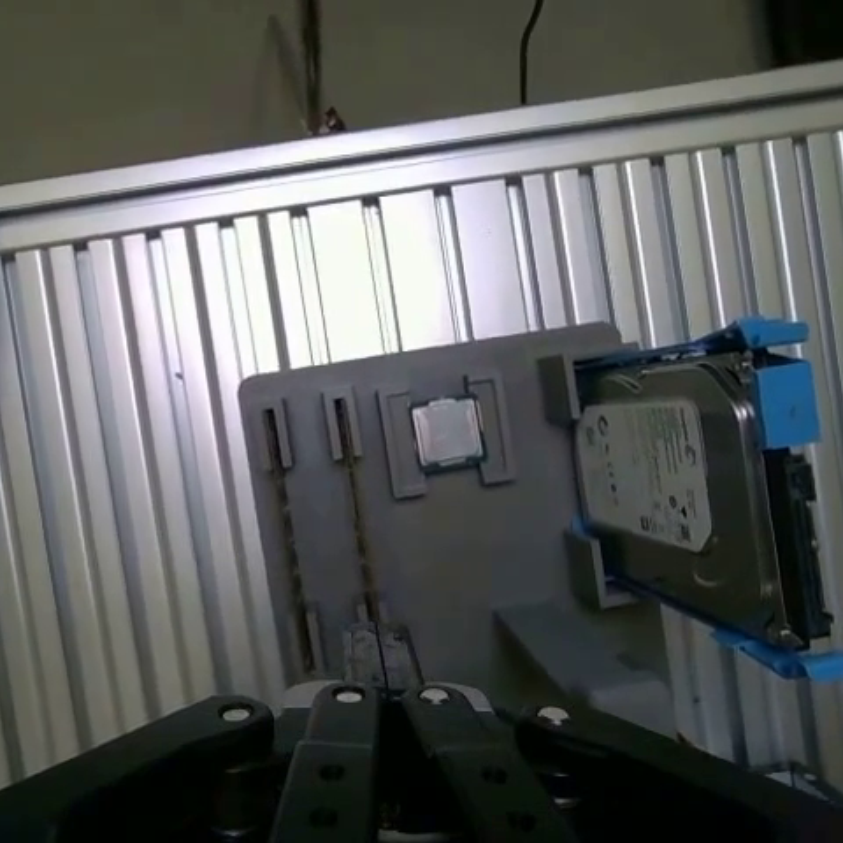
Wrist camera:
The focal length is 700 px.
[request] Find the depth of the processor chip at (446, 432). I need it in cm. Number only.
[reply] 35.6
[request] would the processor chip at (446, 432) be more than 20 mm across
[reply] Yes.
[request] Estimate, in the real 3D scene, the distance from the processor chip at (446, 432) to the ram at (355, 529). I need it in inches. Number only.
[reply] 2.7
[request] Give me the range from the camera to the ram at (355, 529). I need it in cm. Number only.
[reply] 36.4
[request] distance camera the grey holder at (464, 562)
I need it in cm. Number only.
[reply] 36.8
